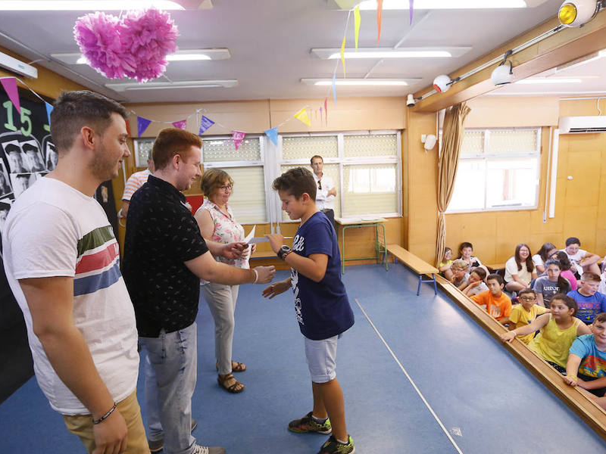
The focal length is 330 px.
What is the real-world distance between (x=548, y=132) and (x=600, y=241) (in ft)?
7.78

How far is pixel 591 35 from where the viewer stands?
99.9 inches

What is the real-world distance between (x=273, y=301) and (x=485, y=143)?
491 centimetres

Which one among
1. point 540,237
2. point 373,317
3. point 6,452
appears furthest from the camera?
point 540,237

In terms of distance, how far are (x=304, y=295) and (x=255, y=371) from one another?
1442mm

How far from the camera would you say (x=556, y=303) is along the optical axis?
2690 mm

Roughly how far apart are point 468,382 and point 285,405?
1.43 metres

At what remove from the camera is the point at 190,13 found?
2.55m

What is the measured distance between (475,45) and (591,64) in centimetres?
209

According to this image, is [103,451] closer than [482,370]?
Yes

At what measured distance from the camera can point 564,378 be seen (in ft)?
7.92

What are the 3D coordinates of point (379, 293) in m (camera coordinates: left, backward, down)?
(-1.05, -4.53, 0.91)

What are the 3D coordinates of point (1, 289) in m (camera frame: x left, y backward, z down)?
(2.47, -2.71, 0.51)

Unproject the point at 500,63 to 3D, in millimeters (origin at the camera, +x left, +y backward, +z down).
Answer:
(-2083, -3489, -1723)

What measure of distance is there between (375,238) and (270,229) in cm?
193

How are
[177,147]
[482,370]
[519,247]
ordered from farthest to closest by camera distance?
[519,247] → [482,370] → [177,147]

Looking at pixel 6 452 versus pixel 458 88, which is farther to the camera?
pixel 458 88

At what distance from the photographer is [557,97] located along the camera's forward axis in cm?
602

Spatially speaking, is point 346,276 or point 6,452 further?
point 346,276

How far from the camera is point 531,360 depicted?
8.81ft

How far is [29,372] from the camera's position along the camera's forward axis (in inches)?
114

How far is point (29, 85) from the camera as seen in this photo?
11.0 ft

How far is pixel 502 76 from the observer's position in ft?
10.9
